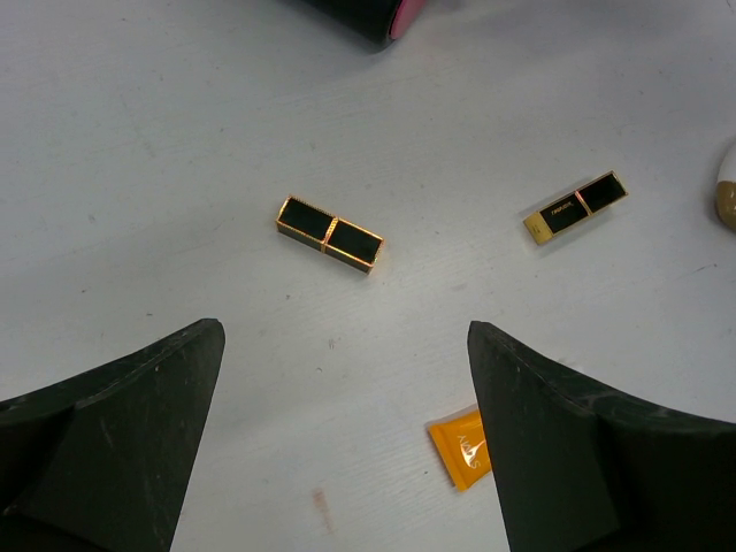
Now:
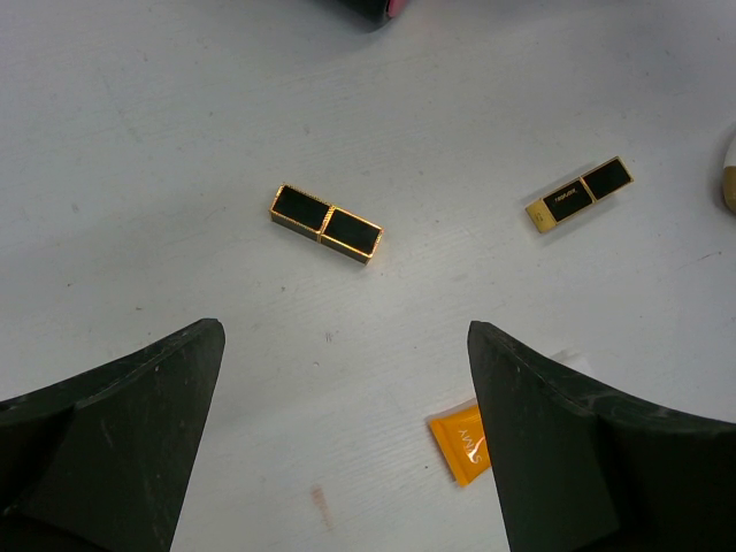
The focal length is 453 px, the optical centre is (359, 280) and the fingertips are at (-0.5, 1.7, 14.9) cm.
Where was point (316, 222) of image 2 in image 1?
[320, 232]
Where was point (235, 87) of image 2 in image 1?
[244, 105]
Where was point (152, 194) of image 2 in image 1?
[164, 206]
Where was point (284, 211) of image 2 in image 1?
[290, 221]
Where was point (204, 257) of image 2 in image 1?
[212, 265]
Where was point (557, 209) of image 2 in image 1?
[553, 222]
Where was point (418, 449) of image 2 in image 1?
[417, 454]
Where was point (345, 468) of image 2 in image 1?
[346, 472]
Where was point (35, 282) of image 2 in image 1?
[51, 288]
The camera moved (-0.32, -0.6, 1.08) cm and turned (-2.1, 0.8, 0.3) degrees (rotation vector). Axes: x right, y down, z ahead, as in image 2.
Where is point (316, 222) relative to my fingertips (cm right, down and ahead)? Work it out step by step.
Same point in image 1: (320, 232)
Lens distortion: small
Corrected for the turn = (320, 232) rotated by (2.1, -0.8, -0.3) degrees = (313, 215)
Parallax in y = 215 - 222 = -7 px, too small to triangulate
Estimated depth: about 29.7 cm
Right of the camera = (x - centre x) * depth / focal length = (316 - 359) * 29.7 / 453 = -2.8 cm
Down from the camera = (y - centre y) * depth / focal length = (222 - 280) * 29.7 / 453 = -3.8 cm
From the fingertips = (right, down, depth) - fingertips = (-2.8, -3.8, 29.7) - (-0.5, 1.7, 14.9) = (-2.3, -5.5, 14.8) cm
Would closing now pinch that exact spot? no
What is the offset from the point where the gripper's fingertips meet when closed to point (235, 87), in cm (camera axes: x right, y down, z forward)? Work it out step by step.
Same point in image 1: (244, 105)
Lens distortion: small
Corrected for the turn = (244, 105) rotated by (2.1, -0.8, -0.3) degrees = (234, 86)
Parallax in x = 234 - 235 = -1 px, too small to triangulate
Estimated depth: about 33.0 cm
Right of the camera = (x - centre x) * depth / focal length = (235 - 359) * 33.0 / 453 = -9.0 cm
Down from the camera = (y - centre y) * depth / focal length = (87 - 280) * 33.0 / 453 = -14.1 cm
From the fingertips = (right, down, depth) - fingertips = (-9.0, -14.1, 33.0) - (-0.5, 1.7, 14.9) = (-8.5, -15.8, 18.1) cm
Would closing now pinch that exact spot? no
